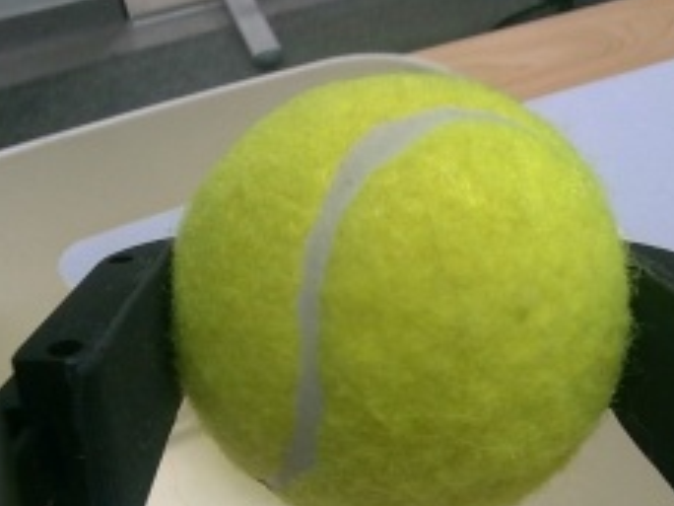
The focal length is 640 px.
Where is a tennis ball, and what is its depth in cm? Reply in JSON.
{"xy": [400, 294], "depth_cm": 7.6}
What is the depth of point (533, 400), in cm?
8.2
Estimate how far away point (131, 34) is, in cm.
156.3
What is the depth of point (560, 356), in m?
0.083
